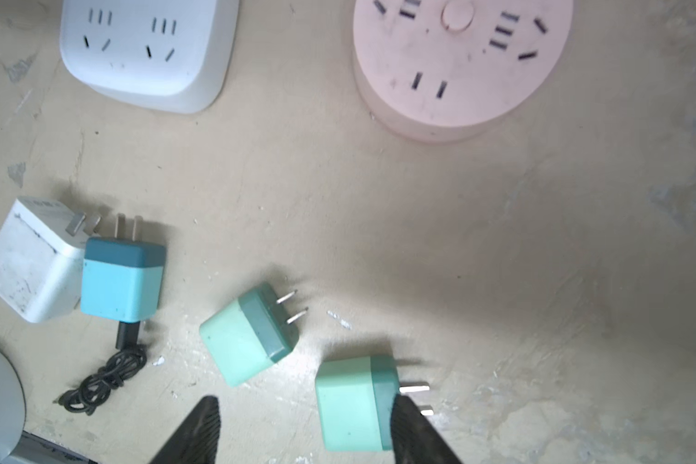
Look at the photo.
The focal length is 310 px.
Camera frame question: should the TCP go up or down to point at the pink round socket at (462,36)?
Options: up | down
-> up
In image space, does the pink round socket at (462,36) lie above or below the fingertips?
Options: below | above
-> above
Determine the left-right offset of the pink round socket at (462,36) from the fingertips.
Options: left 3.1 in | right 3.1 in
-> right 3.1 in
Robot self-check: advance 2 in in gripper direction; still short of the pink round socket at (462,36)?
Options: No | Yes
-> Yes
